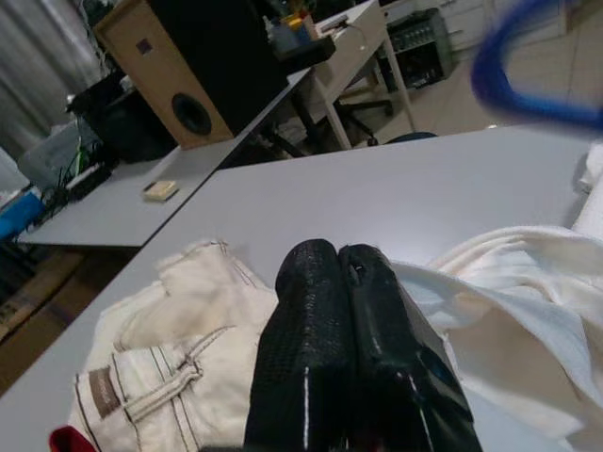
1. What depth would a depth sensor at the camera report for the point at (219, 379)? Use centimetres.
25.7
2. Find the distance between the point at (562, 232) and the point at (101, 33). Use centimetres.
105.3
3. Of the two, the point at (562, 232) and the point at (314, 34), which is closest to the camera?
point at (562, 232)
4. Please determine how far apart the point at (314, 34) and the point at (233, 141) are. Use centimetres.
54.3
5. What distance is the point at (200, 387) from the camera at? Use centimetres.
26.0
